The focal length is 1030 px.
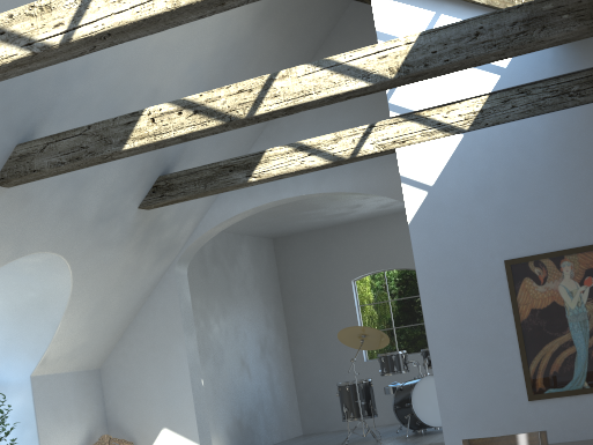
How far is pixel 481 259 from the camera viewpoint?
7732mm

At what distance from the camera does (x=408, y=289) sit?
14.6 metres

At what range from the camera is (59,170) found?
22.8ft

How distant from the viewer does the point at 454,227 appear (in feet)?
25.7

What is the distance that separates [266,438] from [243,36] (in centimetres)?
692

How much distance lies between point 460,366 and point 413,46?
2780mm

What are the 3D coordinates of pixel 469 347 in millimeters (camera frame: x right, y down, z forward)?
(1298, 938, 7714)

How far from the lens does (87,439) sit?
9.89 m

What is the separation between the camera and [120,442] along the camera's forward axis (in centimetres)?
1005

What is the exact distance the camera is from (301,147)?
835cm

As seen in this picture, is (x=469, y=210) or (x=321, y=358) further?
(x=321, y=358)

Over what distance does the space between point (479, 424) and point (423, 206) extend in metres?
1.70

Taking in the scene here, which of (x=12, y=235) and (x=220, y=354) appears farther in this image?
(x=220, y=354)

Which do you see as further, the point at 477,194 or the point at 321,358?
the point at 321,358

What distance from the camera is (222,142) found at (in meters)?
9.36

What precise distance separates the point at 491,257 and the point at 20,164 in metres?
3.48

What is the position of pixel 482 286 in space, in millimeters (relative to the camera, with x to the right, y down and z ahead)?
(1387, 478, 7714)

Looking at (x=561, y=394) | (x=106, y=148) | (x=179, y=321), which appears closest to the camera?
(x=106, y=148)

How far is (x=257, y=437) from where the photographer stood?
13510mm

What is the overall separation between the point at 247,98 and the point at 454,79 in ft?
7.15

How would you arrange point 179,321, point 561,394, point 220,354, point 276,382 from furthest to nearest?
1. point 276,382
2. point 220,354
3. point 179,321
4. point 561,394

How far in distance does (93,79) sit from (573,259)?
12.0 ft

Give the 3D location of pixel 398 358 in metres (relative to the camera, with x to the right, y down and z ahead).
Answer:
(1.21, 1.62, 12.17)
